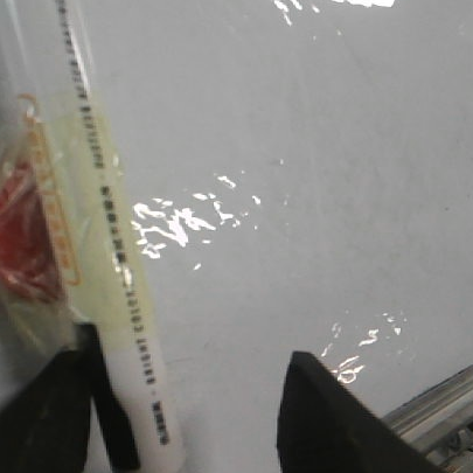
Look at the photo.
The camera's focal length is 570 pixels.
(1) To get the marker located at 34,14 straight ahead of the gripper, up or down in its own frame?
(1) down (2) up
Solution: 2
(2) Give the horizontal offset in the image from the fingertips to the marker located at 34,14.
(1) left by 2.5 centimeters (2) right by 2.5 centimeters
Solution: 1
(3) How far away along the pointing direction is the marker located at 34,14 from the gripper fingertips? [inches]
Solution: 0.3 inches
